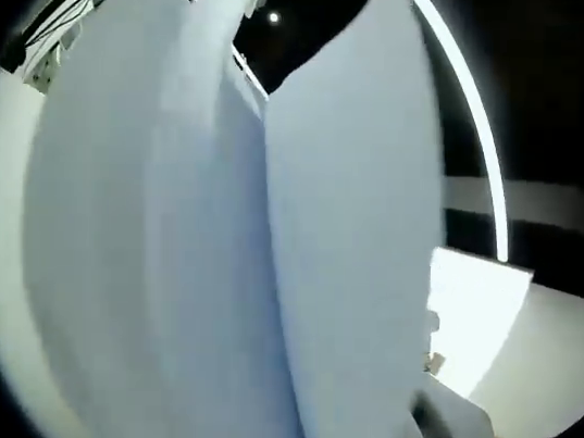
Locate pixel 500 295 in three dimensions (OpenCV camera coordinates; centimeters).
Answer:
(240.2, 93.1, 173.8)

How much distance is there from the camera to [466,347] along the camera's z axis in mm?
1640

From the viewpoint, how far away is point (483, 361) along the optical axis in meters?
1.372

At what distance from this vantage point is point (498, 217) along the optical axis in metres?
1.526

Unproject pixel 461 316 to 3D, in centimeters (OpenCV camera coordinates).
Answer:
(191.7, 116.6, 194.0)

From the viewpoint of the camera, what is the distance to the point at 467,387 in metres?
1.291

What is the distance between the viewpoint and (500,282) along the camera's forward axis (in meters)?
1.843

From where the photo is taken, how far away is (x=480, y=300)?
190.2 cm

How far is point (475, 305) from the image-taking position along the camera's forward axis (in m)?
1.898

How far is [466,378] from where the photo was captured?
1374 millimetres
